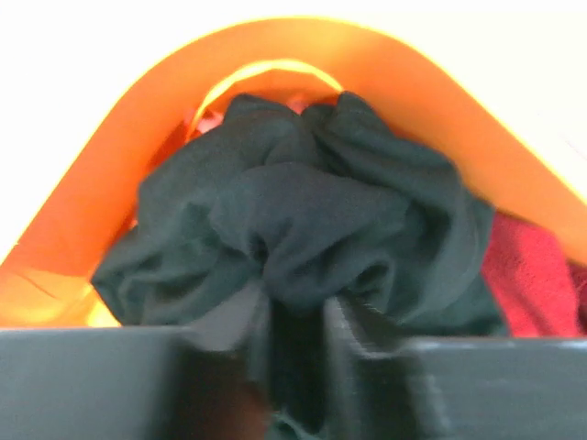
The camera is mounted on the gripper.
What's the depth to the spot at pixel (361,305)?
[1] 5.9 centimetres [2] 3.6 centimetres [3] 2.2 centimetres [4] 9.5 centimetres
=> 4
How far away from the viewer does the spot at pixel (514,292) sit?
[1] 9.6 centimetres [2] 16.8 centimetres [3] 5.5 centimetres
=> 2
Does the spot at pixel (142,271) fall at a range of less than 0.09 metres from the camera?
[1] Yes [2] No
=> 2
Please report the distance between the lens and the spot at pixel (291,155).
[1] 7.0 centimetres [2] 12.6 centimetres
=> 2
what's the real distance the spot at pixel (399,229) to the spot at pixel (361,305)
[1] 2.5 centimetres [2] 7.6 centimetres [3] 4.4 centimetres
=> 3
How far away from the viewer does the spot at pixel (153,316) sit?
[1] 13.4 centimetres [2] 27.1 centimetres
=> 1
